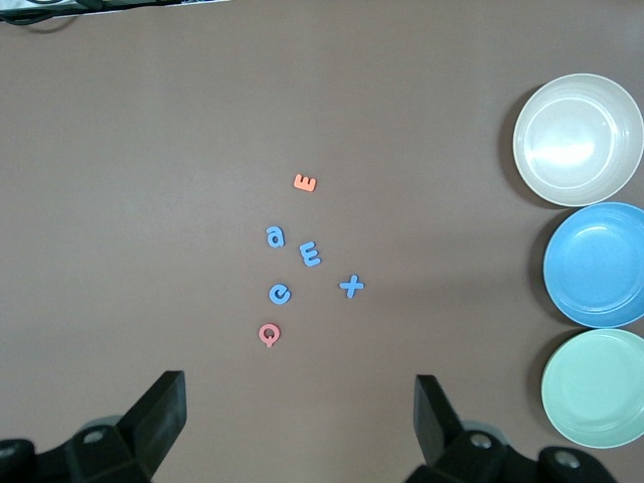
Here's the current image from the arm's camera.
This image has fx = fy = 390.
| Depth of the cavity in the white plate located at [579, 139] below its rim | 1.8 cm |
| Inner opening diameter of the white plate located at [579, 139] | 18.4 cm |
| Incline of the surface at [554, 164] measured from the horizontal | 1° |
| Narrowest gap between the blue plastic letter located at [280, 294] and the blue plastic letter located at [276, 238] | 6.2 cm |
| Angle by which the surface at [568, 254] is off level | 9° |
